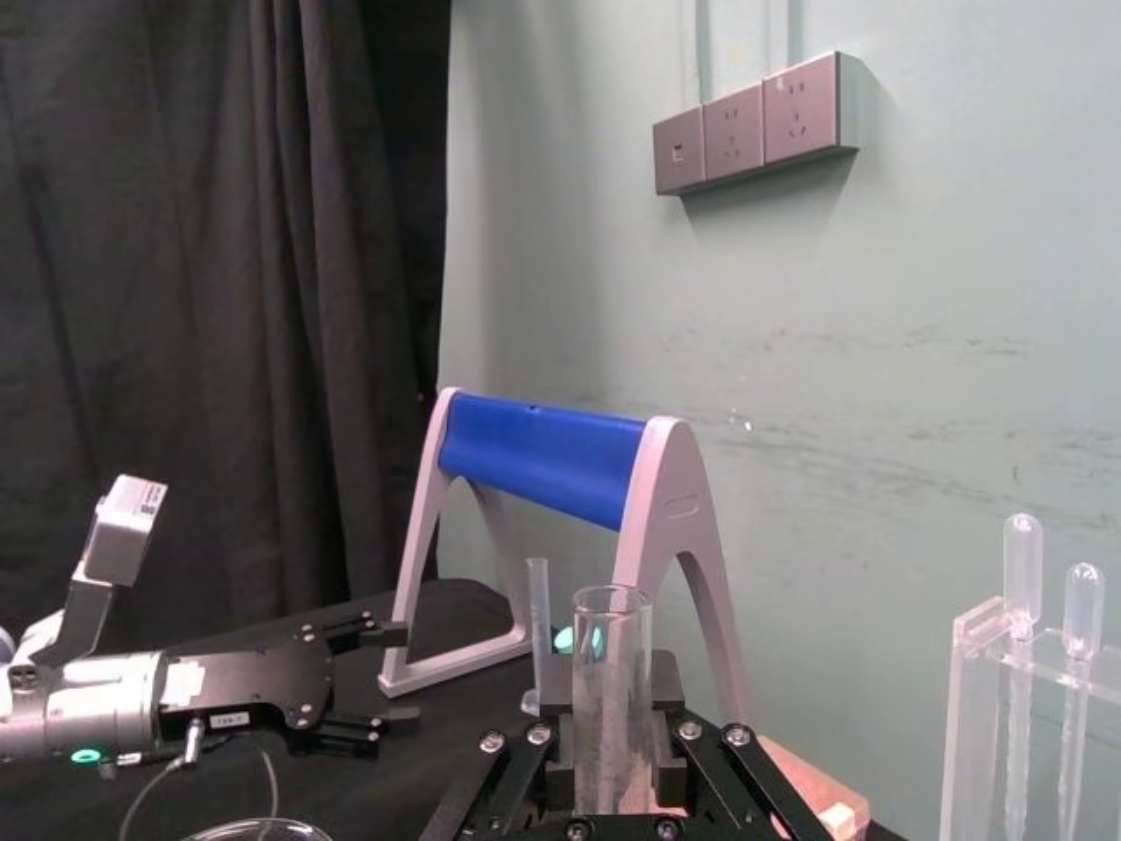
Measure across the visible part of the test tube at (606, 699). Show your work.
Physical span: about 1.7 cm
Edge pixels: (573, 699), (650, 699)
Span in pixels = 650 - 573 = 77 px
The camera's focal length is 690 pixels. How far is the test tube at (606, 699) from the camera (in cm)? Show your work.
Depth = focal length * physical span / span in pixels = 690 * 1.7 / 77 = 15.2 cm
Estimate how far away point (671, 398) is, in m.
0.944
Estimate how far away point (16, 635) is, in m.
1.098
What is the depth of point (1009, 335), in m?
0.586
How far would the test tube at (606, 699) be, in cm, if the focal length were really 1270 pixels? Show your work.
Depth = focal length * physical span / span in pixels = 1270 * 1.7 / 77 = 28.0 cm
